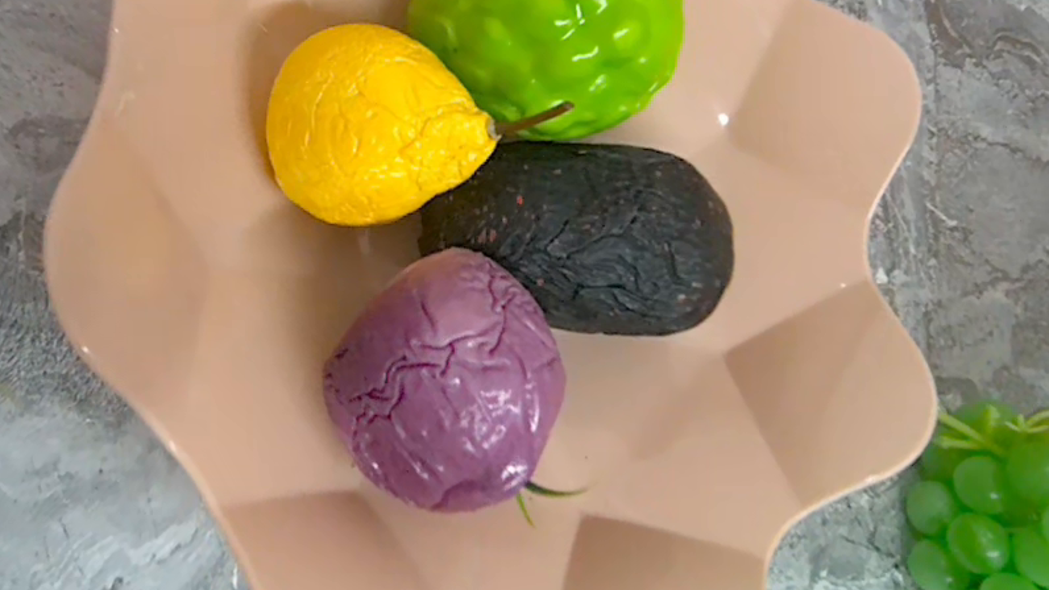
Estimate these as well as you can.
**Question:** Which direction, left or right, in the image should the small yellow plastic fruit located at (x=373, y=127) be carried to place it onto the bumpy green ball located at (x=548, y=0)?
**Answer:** Right

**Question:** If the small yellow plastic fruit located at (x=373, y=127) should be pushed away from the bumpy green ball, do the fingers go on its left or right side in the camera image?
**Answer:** Right

